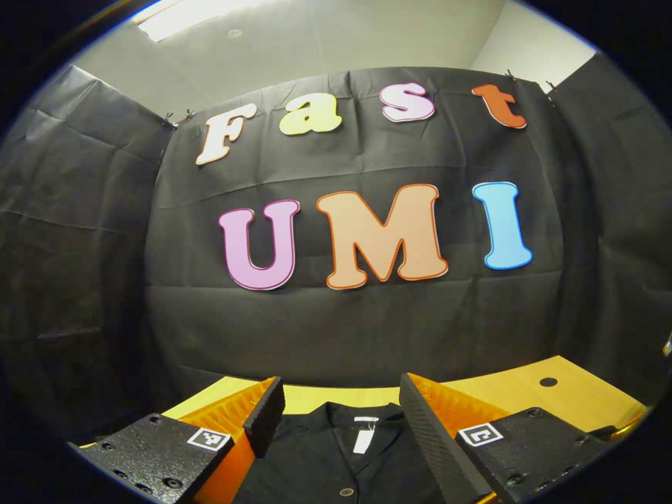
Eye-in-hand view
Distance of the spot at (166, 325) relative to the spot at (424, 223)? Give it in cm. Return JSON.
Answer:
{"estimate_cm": 99.6}
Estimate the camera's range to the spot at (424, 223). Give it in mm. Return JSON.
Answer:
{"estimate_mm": 610}
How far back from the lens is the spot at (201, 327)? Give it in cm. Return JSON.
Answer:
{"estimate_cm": 72.1}
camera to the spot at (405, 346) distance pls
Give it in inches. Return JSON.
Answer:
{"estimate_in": 23.7}
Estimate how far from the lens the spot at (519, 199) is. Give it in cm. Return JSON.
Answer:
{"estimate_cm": 54.7}
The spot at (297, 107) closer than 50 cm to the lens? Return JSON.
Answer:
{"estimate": false}
